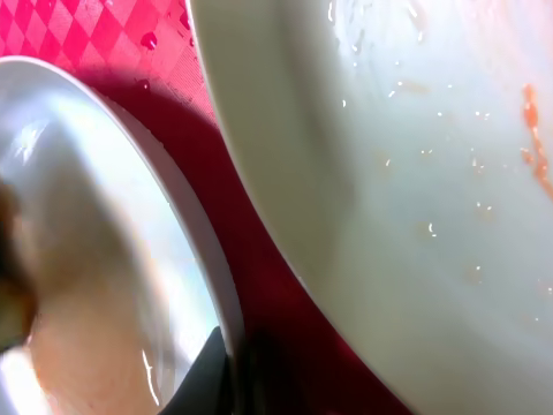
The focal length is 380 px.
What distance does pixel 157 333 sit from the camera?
0.11 meters

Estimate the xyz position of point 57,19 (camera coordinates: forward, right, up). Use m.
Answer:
(0.122, -0.076, 0.066)

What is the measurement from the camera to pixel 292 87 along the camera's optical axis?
64 millimetres

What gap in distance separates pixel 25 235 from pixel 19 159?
0.106 ft

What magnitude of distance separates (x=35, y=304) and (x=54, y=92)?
92mm

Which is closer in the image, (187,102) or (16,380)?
(187,102)

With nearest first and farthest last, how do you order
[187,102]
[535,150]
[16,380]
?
[535,150], [187,102], [16,380]

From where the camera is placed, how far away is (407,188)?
6.5cm

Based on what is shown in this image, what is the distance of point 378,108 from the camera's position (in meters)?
0.07

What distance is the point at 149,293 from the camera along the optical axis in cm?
11.0

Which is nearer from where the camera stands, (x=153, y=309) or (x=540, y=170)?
(x=540, y=170)

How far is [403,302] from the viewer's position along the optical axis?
0.06 metres

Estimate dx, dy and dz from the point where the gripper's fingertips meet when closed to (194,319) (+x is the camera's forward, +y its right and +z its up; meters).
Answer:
(0.008, -0.013, 0.003)

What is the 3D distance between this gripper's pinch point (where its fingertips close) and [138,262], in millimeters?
40

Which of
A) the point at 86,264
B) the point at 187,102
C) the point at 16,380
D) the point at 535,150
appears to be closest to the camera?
the point at 535,150

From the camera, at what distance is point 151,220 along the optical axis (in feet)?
0.34

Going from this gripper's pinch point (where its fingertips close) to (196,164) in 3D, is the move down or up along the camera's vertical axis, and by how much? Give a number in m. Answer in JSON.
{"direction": "up", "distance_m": 0.046}

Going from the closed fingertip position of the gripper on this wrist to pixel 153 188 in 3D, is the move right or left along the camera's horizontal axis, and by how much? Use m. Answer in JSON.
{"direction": "left", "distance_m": 0.025}

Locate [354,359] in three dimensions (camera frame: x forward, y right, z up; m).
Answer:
(0.082, 0.017, -0.033)

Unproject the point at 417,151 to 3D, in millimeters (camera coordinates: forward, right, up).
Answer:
(64, 23, 9)

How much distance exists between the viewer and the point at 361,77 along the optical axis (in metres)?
0.07

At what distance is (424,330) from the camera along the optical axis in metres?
0.06

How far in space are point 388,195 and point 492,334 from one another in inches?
1.03

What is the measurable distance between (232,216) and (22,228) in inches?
4.44

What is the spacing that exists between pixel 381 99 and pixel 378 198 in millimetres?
17

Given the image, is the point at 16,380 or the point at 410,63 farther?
the point at 16,380
